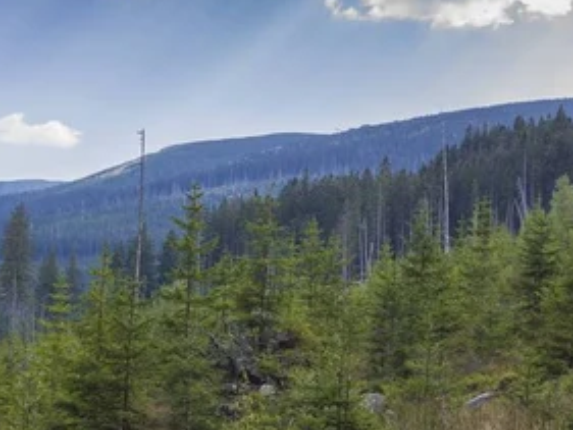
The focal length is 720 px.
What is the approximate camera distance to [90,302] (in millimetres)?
18763

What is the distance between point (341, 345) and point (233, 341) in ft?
27.8

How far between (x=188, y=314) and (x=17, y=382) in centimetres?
661

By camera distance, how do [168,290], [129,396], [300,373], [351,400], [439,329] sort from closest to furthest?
1. [351,400]
2. [300,373]
3. [129,396]
4. [168,290]
5. [439,329]

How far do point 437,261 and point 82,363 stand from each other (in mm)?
13039

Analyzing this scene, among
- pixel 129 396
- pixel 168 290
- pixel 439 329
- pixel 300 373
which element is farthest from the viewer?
pixel 439 329

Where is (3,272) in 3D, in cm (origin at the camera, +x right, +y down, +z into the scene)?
(-2819, 587, 7632)

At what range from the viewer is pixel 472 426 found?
42.5 ft

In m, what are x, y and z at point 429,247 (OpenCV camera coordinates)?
(4.88, 1.12, 24.28)

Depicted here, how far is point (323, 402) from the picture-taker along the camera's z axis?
1074cm

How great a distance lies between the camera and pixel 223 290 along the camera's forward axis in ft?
71.0

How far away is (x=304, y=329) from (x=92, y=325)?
7312 millimetres

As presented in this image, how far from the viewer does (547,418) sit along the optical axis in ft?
39.9

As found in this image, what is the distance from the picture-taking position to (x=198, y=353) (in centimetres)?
1787

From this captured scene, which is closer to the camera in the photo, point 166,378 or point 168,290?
point 166,378

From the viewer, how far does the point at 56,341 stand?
22.0 meters

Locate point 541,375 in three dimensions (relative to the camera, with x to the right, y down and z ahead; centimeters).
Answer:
(619, 392, 1689)

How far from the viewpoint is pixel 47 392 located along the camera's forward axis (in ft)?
58.9

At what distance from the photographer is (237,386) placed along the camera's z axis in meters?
19.4

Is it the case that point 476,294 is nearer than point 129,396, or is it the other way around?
point 129,396

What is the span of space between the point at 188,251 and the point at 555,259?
467 inches

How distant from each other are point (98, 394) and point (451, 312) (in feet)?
40.5

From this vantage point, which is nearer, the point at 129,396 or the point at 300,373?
the point at 300,373
